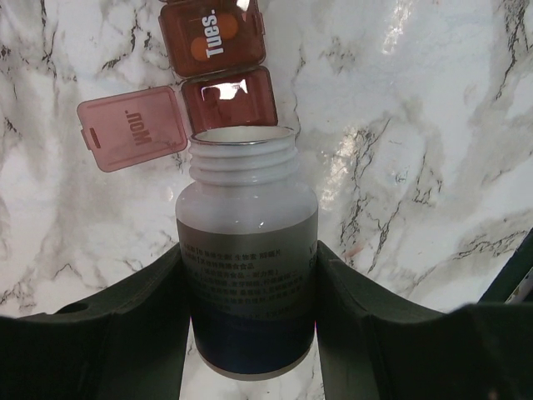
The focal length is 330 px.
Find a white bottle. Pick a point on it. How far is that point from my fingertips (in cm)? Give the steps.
Where the fingertips would meet: at (254, 245), depth ≈ 14.9 cm
White bottle: at (246, 217), depth ≈ 9.4 cm
Forward = object depth - fingertip depth = 9.4 - 14.9 = -5.5 cm
Right of the fingertips ≈ 0.0 cm
Down from the fingertips ≈ -1.5 cm
Distance = √(forward² + right² + down²) = √((-5.5)² + 0.0² + (-1.5)²) = 5.7 cm
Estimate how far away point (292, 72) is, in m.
0.15
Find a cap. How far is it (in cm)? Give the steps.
Position in the image: (134, 128)
Edges: (85, 140), (179, 113)
Span in pixels = √((179 - 85)² + (140 - 113)²) = 98 px
Physical span ≈ 3.8 cm
Distance = focal length · physical span / span in pixels = 330 · 3.8 / 98 = 12.8 cm
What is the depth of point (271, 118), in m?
0.15
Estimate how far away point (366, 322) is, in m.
0.06
